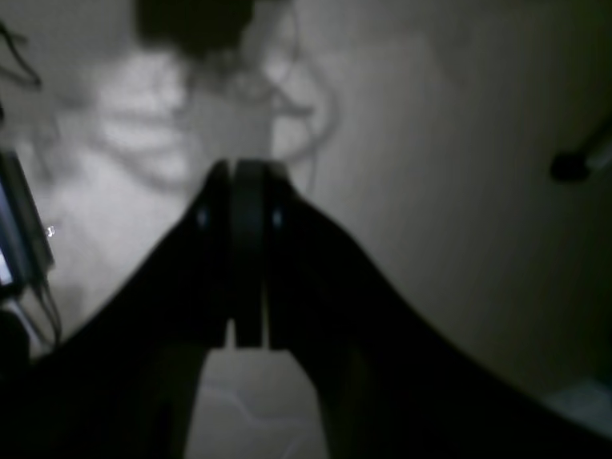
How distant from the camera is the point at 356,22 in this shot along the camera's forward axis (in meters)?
0.251

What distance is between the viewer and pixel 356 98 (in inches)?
10.40

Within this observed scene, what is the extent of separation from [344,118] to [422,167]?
6.4 centimetres

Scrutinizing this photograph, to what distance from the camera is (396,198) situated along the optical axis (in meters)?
0.294

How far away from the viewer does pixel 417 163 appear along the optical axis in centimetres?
29.2

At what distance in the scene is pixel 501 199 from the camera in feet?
1.064

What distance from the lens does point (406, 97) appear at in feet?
0.904

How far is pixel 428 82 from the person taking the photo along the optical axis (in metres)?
0.278

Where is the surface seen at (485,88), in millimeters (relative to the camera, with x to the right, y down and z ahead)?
(113, -91, 293)

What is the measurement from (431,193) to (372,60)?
3.77 inches

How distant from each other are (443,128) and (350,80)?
73 millimetres

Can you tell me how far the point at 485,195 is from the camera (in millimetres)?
318

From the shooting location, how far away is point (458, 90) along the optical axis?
28.7cm

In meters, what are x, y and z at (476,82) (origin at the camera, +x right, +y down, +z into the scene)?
(0.106, -0.094, 0.289)

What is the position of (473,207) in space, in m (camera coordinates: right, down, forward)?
(0.114, -0.016, 0.318)
